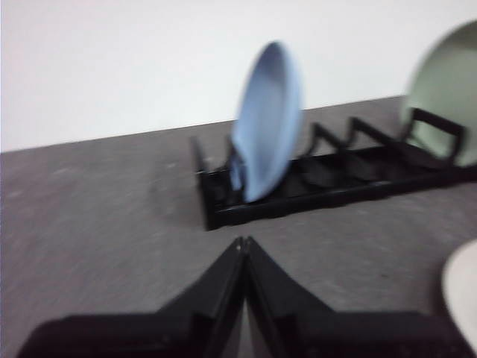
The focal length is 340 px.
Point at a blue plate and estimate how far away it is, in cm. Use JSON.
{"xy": [268, 123], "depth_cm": 44.8}
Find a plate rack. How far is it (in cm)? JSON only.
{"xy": [328, 183], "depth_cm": 43.3}
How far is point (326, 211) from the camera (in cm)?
42.0
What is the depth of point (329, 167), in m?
0.503
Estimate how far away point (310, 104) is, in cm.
80.1
